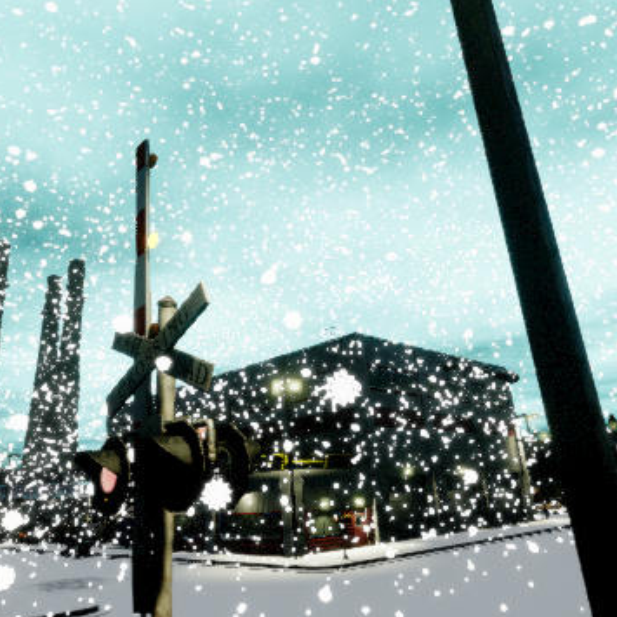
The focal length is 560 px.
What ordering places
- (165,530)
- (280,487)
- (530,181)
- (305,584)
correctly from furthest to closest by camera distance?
1. (280,487)
2. (305,584)
3. (165,530)
4. (530,181)

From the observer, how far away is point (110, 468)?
5.33m

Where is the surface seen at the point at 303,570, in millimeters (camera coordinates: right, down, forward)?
(-394, 13072, 28658)

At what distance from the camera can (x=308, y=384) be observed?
4691 cm

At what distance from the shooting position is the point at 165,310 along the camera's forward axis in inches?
226

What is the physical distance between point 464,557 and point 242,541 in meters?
14.0

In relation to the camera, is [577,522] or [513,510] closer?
[577,522]

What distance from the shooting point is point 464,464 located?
50.4 m

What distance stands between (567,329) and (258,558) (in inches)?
1359

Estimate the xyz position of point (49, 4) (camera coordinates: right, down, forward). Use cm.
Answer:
(-365, -426, 733)

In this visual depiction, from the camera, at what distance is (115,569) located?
34200mm

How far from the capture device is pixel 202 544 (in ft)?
132

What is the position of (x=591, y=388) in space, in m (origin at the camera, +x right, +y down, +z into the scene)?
(1.24, 0.35, 2.58)

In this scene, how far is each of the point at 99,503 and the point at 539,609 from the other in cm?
1668

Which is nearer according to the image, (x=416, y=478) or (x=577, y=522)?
(x=577, y=522)

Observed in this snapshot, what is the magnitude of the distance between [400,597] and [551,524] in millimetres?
36156

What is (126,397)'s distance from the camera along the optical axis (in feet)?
18.9

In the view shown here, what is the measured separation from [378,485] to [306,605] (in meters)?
21.7

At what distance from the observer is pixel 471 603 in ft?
62.2

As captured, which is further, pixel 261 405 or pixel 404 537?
pixel 261 405

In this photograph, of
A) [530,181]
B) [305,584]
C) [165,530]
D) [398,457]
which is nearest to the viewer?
[530,181]

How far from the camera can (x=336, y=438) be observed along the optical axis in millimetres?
43701

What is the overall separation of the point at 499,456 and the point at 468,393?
22.7 ft
